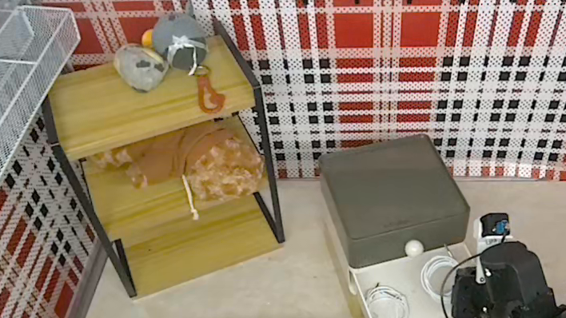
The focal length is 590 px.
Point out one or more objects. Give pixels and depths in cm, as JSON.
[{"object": "grey top drawer", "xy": [389, 197], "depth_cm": 92.3}, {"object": "orange carabiner toy", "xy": [210, 101], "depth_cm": 87.1}, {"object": "brown plush bear", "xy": [218, 160], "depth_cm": 90.1}, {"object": "grey plush toy", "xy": [181, 37], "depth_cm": 87.6}, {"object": "wooden three-tier shelf", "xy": [177, 169], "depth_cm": 92.3}]
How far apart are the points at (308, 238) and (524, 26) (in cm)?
55.2
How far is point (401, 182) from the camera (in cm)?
94.4
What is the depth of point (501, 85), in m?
1.114
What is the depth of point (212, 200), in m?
0.963
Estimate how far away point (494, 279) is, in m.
0.678
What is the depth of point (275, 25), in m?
1.002
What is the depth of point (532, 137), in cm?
121.6
